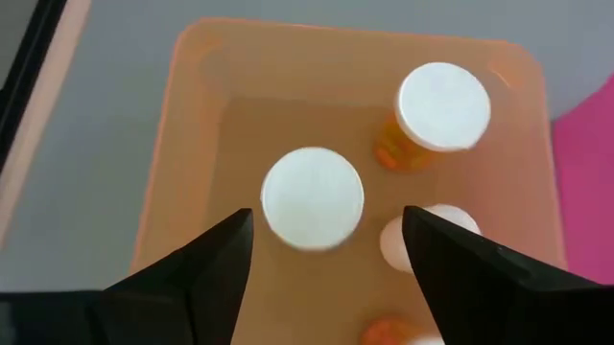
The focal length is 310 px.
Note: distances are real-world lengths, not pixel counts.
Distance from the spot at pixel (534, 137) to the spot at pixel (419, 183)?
7.0 cm
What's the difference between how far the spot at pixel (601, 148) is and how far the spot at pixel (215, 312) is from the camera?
10.1 cm
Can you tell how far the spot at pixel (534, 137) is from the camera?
14.8 cm
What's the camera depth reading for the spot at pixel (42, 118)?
20.4 cm
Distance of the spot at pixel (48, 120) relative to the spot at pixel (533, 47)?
34.8 cm
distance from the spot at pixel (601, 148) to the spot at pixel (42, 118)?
34.1 cm
